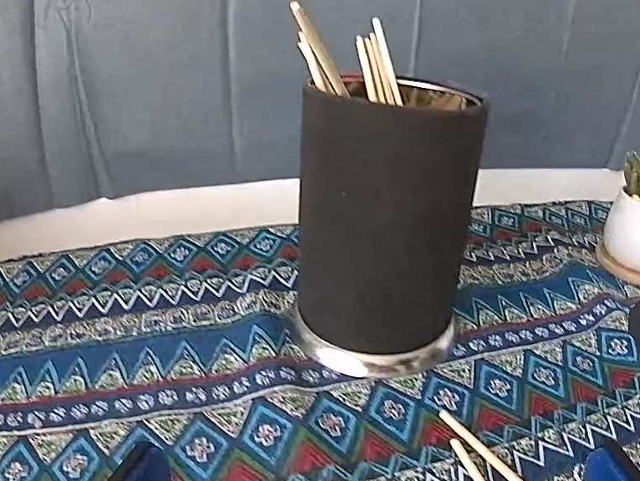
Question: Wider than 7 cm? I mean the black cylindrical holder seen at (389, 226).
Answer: yes

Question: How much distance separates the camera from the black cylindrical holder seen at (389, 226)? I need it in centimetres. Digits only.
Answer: 26.7

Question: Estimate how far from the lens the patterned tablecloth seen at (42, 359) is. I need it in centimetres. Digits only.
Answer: 29.0

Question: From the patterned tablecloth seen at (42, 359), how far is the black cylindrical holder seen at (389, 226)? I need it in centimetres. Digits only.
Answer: 24.3

